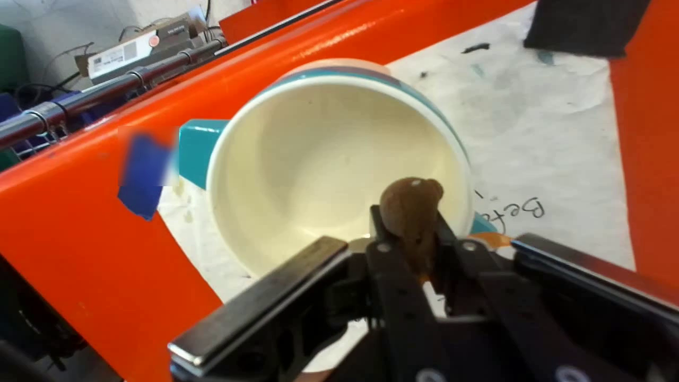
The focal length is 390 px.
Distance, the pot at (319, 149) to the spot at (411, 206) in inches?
3.9

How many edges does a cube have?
A cube has twelve edges.

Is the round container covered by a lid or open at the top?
It is open at the top, with its pale inside showing.

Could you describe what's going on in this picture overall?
A black gripper is holding a small brown object near the rim of a round, cream-coloured container with teal on its outside. The container stands on a white sheet with some handwriting, laid over a bright orange-red surface. Beyond the edge there is a metal rail, along with some cables and a box.

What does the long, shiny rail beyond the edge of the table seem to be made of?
Metal

